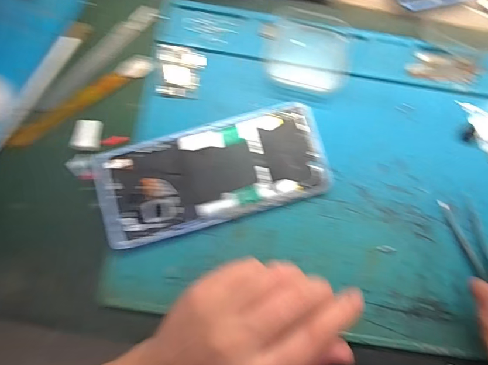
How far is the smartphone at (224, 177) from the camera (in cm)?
27.9
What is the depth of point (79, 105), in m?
0.287
